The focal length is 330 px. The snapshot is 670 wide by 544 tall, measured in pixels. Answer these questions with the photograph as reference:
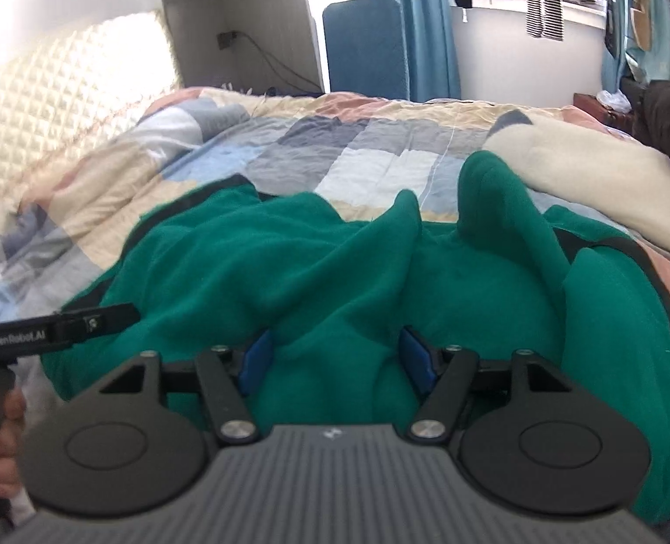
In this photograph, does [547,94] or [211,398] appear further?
[547,94]

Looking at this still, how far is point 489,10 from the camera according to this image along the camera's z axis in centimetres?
147.9

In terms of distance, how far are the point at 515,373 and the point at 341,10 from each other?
1617 mm

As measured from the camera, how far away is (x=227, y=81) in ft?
4.50

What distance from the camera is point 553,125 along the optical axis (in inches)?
16.48

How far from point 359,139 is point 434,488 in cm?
64.3

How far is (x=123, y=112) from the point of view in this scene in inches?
31.88

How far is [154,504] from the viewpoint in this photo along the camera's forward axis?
35mm

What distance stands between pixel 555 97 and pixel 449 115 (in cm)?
197.4

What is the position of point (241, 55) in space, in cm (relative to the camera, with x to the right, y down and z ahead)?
(-48.8, -111.6, 134.9)

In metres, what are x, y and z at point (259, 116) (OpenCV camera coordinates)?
(-0.221, -0.452, 0.846)

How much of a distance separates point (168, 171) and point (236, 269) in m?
0.60

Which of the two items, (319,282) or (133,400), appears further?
(319,282)

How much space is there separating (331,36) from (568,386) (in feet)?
5.34

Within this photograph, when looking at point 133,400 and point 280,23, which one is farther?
point 280,23

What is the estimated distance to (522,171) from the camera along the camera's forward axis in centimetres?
37.3

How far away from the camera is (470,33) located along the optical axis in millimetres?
1663

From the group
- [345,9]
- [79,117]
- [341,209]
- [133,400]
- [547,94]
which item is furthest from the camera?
[547,94]

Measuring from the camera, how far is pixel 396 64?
3.942 feet

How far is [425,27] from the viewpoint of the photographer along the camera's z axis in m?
1.66

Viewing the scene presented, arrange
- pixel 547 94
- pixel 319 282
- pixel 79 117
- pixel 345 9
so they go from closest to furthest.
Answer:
1. pixel 319 282
2. pixel 79 117
3. pixel 345 9
4. pixel 547 94

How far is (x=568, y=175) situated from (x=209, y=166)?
0.67m

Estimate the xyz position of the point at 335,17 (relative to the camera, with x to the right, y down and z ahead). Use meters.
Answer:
(0.002, -1.179, 1.156)
